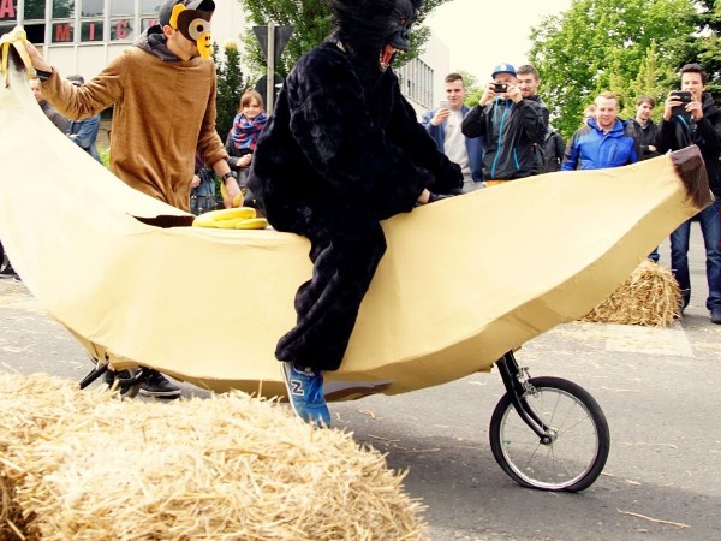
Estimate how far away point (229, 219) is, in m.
4.46
